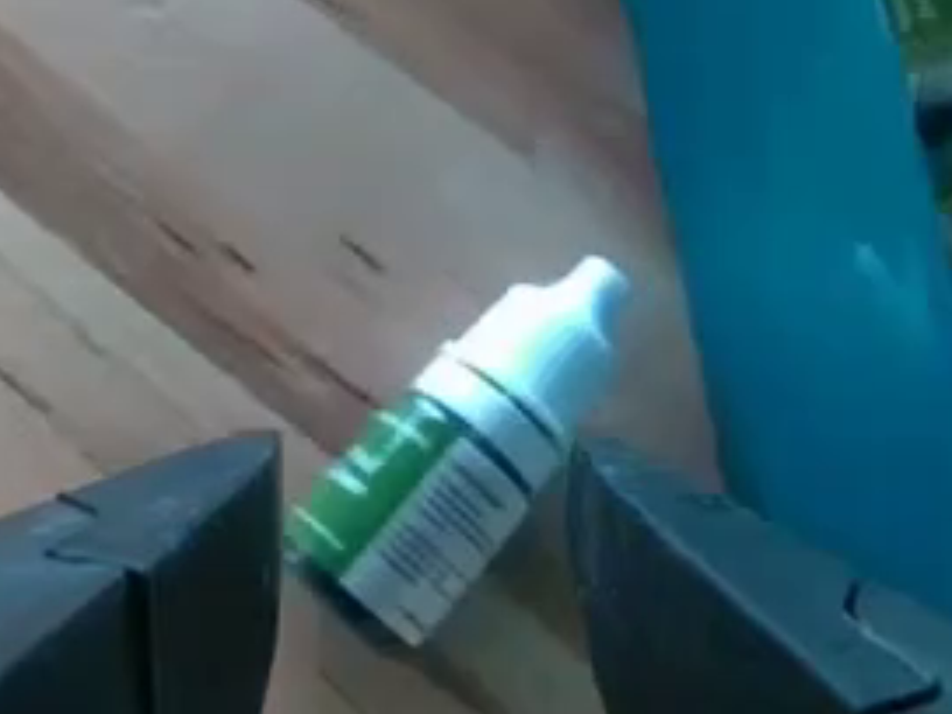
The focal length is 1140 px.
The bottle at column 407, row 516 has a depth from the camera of 117 mm.
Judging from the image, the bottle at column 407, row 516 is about 48 mm long.
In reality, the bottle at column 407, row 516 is 17 mm wide.
